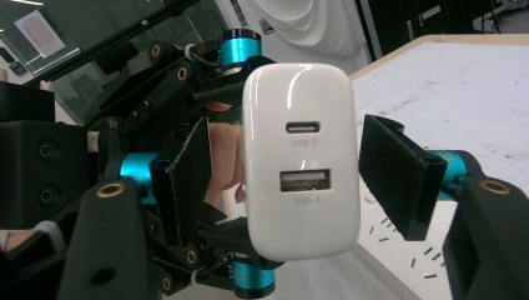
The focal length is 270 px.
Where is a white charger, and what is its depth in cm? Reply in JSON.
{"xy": [298, 103], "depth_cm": 6.8}
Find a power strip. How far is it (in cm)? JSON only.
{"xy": [404, 261], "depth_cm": 19.3}
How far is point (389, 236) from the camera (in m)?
0.215
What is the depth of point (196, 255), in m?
0.102
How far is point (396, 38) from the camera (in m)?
1.712
